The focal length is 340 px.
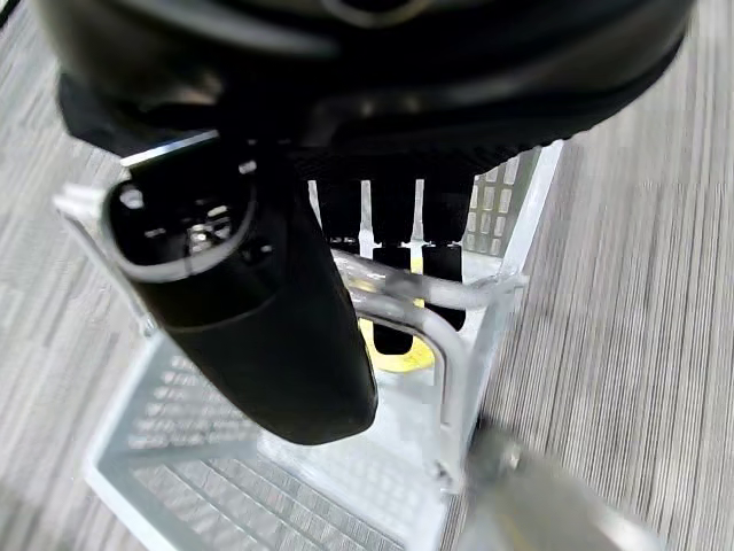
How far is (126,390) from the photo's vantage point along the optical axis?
31.3cm

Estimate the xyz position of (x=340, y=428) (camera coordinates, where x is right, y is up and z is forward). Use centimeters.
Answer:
(-0.7, -4.0, 9.8)

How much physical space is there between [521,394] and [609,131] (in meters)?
0.500

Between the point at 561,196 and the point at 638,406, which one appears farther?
the point at 561,196

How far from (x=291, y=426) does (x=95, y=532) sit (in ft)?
3.138

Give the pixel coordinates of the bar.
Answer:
(397,307)

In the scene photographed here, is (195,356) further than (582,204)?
No

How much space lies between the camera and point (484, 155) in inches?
2.69

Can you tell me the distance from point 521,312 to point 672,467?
0.919ft

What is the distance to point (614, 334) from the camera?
1.755 feet

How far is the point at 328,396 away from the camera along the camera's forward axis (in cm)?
8.5

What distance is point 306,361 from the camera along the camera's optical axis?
7.4 cm

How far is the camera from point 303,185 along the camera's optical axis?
0.067 metres

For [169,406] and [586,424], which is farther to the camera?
[586,424]

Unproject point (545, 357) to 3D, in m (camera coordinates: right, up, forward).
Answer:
(0.287, -0.112, 0.554)

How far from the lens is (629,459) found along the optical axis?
48.3cm

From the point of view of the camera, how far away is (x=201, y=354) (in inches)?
2.55
